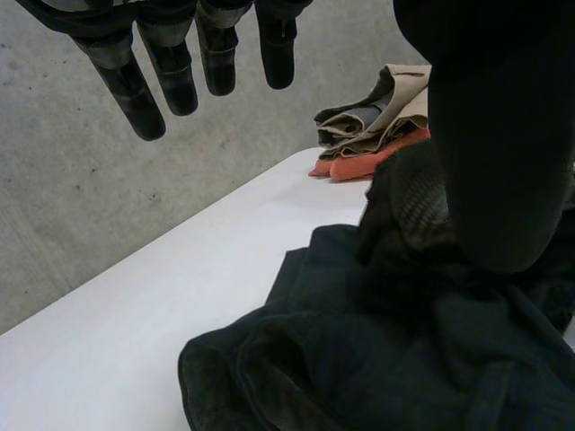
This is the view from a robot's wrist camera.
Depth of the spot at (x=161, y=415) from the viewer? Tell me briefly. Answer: That's 28.7 centimetres.
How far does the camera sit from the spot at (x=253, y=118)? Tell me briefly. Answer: Maybe 86.7 centimetres.
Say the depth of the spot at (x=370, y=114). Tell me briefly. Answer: Roughly 56.5 centimetres.
